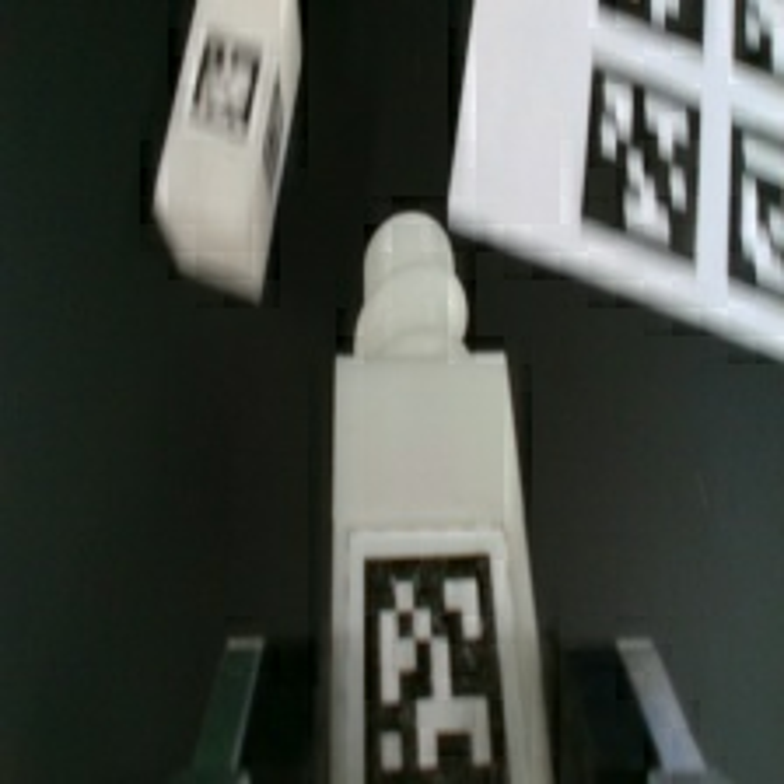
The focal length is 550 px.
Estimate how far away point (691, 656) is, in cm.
20.1
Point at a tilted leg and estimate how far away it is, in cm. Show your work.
Position in the image: (229, 141)
Edges: (166, 133), (283, 153)
Size in the image = sqrt((283 - 166)^2 + (153 - 133)^2) = 119 px
Physical size: about 4.1 cm
Distance = focal length * physical size / size in the image = 550 * 4.1 / 119 = 18.9 cm
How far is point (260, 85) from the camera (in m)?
0.191
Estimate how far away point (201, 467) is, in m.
0.198
